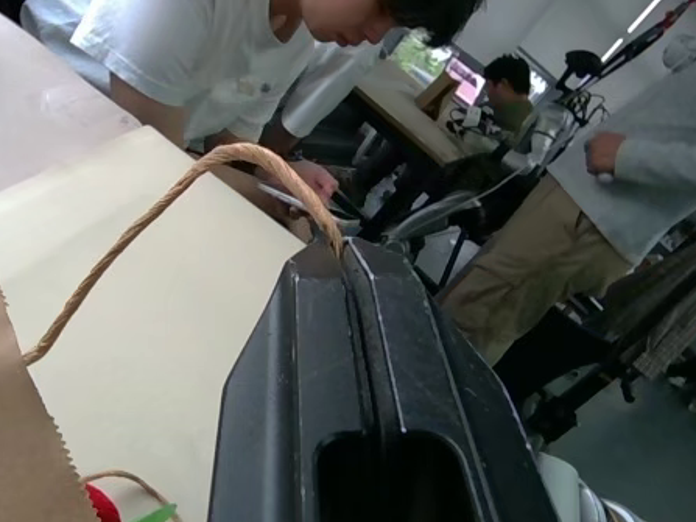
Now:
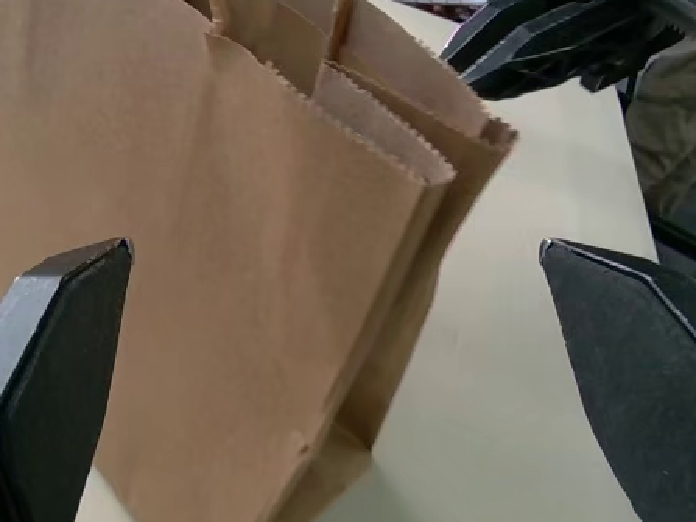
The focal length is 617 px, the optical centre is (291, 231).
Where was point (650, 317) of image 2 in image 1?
on the gripper
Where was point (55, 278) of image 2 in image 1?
on the gripper
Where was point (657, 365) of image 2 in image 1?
on the gripper
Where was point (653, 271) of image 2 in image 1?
on the gripper
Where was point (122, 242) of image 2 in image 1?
on the gripper
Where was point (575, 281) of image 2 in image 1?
on the gripper
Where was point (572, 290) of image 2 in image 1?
on the gripper
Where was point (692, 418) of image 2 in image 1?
on the gripper
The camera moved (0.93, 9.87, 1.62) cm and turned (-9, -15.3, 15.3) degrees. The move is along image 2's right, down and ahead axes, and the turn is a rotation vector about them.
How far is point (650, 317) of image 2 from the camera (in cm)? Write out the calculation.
Same point in image 1: it moves with the camera, so can't triangulate
Estimated depth ≈ 7.7 cm
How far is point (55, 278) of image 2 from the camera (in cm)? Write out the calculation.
Same point in image 1: it moves with the camera, so can't triangulate
Estimated depth ≈ 7.8 cm
